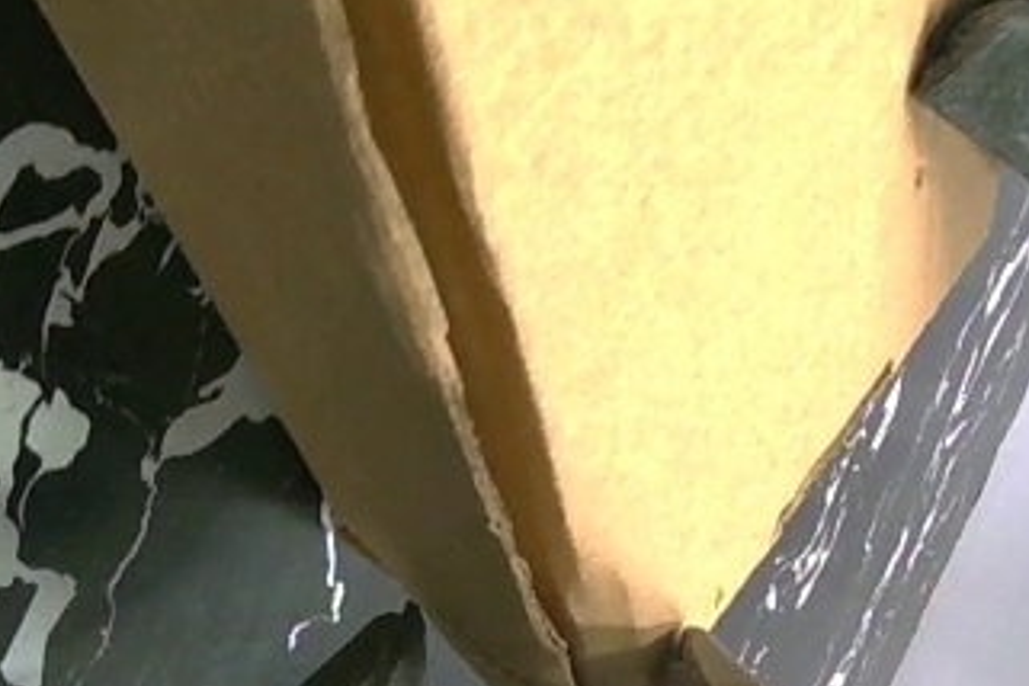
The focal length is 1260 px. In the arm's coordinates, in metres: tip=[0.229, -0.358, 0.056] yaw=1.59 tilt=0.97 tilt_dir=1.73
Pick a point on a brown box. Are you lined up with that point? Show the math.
Brown box: at (495, 33)
Where the gripper would land if lowered vertically: (298, 516)
Gap right in the picture: about -0.019 m, after correcting for the viewing angle (in raw pixels, the point is right of the landing spot)
Gap up in the picture: about 0.084 m
Picture right, in the arm's axes = (cos(yaw), sin(yaw)) = (cos(1.59), sin(1.59)) = (-0.019, 1.000)
Picture up, in the arm's axes = (-sin(yaw), cos(yaw)) = (-1.000, -0.019)
Move = gap right * picture right + gap up * picture up = -0.019 * (-0.019, 1.000) + 0.084 * (-1.000, -0.019) = (-0.084, -0.021) m
Target = tip + move = (0.229, -0.358) + (-0.084, -0.021) = (0.145, -0.379) m
Distance to move = sqrt((-0.084)^2 + (-0.021)^2) = 0.087 m
Lined up (within 0.02 m)? 0.087 >= 0.02, so no
